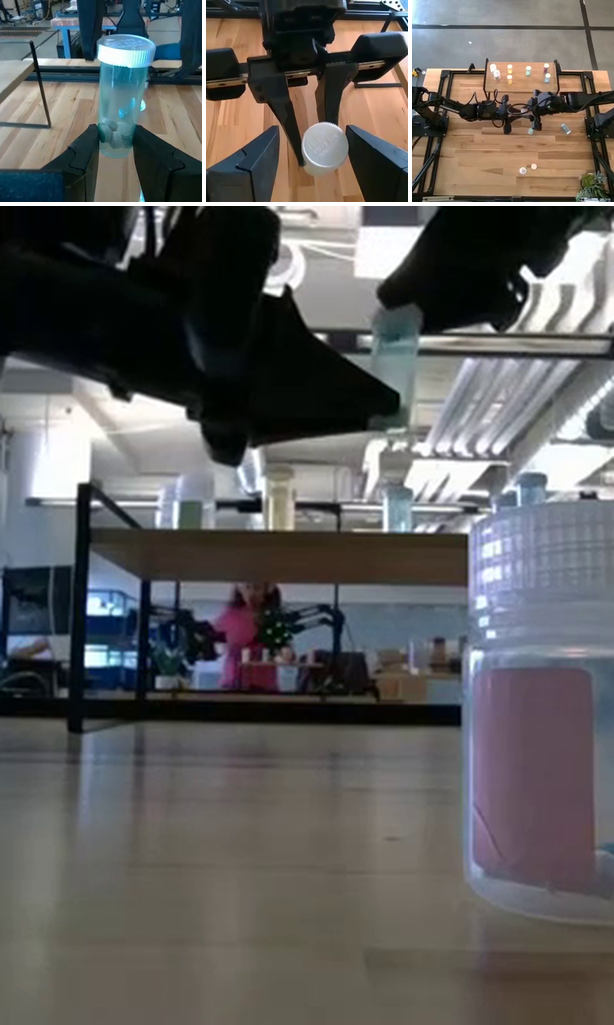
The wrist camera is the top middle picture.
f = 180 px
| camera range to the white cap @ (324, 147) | 104 millimetres |
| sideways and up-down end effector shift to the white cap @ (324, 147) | right 5 millimetres, then down 6 millimetres |
